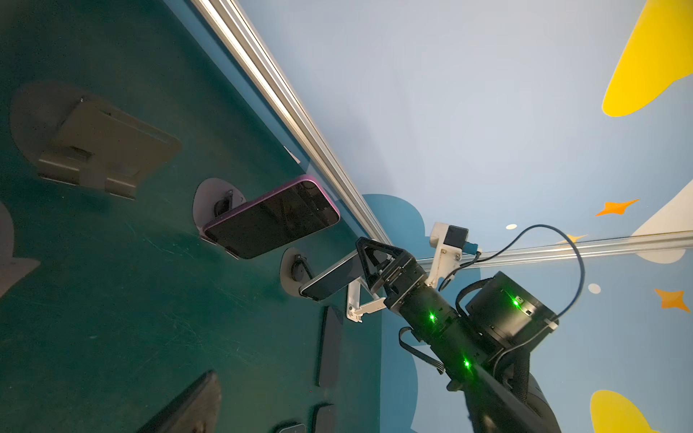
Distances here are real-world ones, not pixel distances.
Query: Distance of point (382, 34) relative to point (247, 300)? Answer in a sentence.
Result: It's about 14.5 inches.
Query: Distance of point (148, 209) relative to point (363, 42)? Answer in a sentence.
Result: It's about 12.3 inches.
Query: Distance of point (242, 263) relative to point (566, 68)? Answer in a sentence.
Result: It's about 19.5 inches.
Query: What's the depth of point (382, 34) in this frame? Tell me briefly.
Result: About 11.9 inches from the camera.
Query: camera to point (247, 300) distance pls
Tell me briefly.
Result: Roughly 13.4 inches from the viewpoint.
